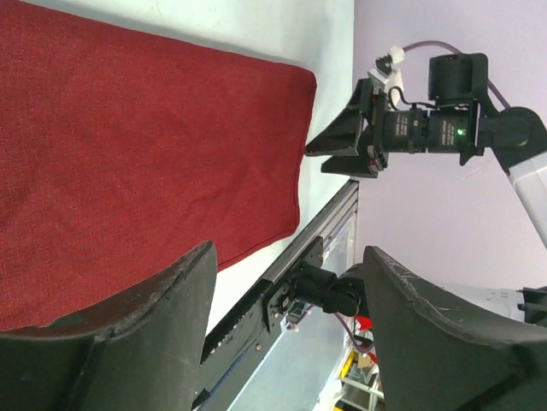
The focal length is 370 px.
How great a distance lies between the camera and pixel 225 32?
37.1 centimetres

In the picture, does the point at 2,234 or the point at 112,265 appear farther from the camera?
the point at 112,265

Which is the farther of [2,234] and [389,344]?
[2,234]

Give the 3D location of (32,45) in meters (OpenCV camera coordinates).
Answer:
(-0.143, -0.095, 0.225)

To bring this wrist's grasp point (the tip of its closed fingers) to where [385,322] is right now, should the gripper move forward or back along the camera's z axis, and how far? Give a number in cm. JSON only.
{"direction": "back", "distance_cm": 4.1}

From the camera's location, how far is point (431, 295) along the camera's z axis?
88 mm

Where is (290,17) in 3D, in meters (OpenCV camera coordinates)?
(0.022, -0.238, 0.464)

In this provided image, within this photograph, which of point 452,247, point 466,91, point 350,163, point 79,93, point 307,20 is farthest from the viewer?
point 452,247

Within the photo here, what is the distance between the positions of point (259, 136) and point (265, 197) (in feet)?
0.281

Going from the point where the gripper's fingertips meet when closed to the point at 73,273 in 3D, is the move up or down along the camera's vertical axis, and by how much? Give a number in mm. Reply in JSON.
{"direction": "down", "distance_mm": 32}

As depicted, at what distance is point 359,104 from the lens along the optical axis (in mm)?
468

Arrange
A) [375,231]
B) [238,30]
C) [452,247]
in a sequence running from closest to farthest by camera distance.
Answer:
[238,30] → [452,247] → [375,231]

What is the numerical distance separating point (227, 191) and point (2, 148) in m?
0.228

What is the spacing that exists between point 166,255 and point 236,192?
0.117 m

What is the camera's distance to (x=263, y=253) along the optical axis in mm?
533

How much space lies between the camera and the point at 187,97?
34.0 cm

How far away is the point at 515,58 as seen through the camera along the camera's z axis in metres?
0.584

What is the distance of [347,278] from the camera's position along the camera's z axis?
561 millimetres

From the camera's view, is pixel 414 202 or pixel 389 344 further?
pixel 414 202

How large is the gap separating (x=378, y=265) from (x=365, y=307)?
0.465 m

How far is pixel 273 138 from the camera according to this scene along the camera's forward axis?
483 mm

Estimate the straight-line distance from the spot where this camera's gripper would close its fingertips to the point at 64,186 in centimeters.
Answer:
19.1

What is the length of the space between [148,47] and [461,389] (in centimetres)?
30.6

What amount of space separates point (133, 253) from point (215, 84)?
17.9 cm

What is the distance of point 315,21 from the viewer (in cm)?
52.4

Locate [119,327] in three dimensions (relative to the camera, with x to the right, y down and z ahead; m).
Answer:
(-0.028, 0.022, 0.068)

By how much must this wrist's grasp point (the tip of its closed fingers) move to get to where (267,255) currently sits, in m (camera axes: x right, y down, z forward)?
(-0.014, 0.056, 0.400)
